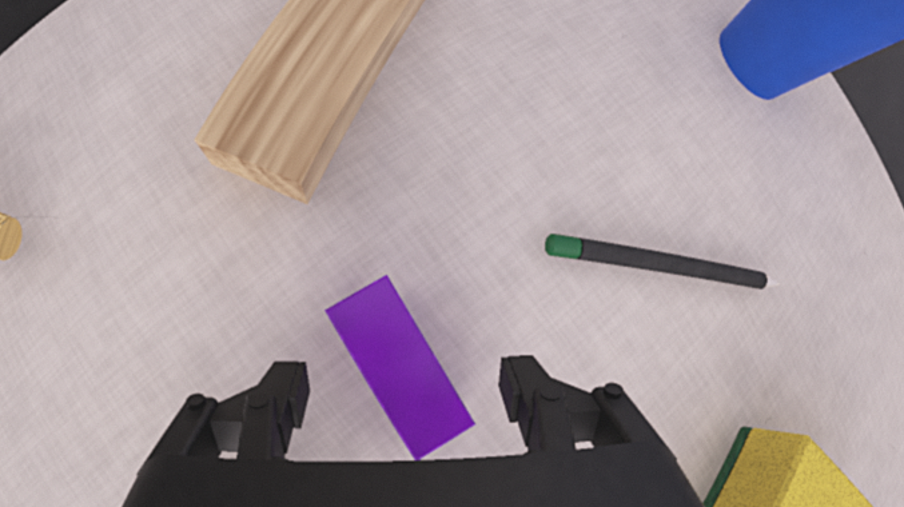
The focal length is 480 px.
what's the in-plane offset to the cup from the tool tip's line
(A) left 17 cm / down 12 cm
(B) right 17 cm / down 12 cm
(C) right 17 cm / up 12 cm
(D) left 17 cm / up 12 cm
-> C
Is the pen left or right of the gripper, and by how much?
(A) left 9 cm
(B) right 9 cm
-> B
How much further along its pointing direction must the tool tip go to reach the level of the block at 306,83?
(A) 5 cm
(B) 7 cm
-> A
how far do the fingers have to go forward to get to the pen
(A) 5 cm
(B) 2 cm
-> A
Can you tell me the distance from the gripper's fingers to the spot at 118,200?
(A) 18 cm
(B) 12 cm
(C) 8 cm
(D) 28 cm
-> B
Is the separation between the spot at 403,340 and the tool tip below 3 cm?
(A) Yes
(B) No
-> A
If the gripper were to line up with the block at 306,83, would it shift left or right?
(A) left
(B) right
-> A
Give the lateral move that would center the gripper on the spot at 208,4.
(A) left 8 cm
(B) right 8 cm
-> A
